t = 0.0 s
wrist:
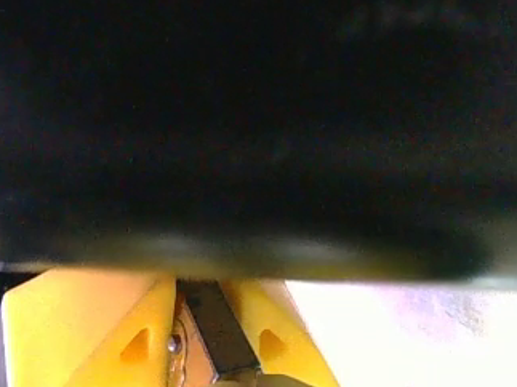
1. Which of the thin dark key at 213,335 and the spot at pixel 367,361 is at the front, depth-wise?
The thin dark key at 213,335, by the look of it.
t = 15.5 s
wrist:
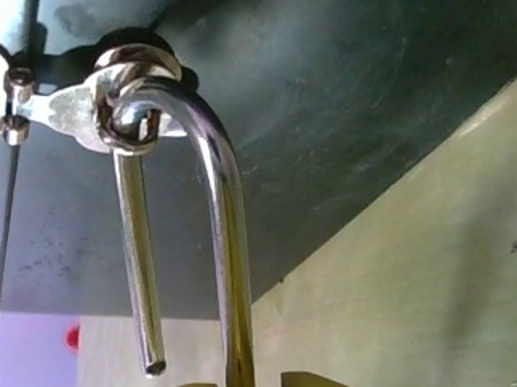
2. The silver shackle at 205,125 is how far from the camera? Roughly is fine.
The silver shackle at 205,125 sits about 73 mm away.
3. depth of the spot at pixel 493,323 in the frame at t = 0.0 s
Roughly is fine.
It's roughly 168 mm from the lens.
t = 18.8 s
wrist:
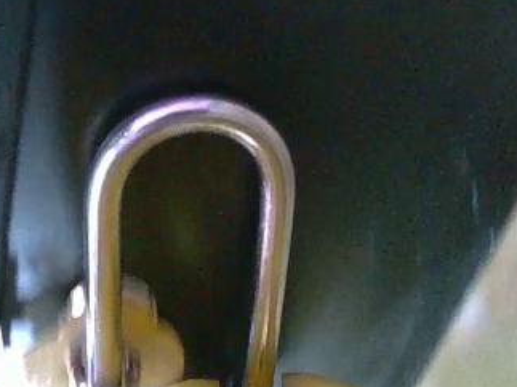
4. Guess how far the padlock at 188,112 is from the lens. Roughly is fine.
Estimated at 66 mm.
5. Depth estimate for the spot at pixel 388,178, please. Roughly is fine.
It's roughly 80 mm from the lens.
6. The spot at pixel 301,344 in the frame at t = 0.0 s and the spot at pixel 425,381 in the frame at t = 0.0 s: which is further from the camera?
The spot at pixel 425,381 in the frame at t = 0.0 s, I'd say.
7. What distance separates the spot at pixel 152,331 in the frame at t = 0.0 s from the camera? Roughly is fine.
The spot at pixel 152,331 in the frame at t = 0.0 s sits about 101 mm away.
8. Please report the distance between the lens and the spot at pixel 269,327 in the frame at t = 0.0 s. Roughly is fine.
Estimated at 110 mm.
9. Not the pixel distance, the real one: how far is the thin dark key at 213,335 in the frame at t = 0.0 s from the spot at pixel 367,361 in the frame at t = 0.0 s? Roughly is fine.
About 191 mm.
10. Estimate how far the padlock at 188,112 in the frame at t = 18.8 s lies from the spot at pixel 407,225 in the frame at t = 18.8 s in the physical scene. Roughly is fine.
Around 37 mm, point to point.
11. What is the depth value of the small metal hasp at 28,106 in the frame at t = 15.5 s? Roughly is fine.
Close to 86 mm.
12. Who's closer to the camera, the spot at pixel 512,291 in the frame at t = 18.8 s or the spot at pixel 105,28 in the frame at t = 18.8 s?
Pretty sure it's the spot at pixel 105,28 in the frame at t = 18.8 s.
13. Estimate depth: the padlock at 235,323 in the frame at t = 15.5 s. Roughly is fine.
About 84 mm.
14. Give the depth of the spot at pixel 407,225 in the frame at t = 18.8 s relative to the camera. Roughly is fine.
86 mm or so.
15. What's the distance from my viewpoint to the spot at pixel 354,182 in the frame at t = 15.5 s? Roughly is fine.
Roughly 124 mm from the viewpoint.
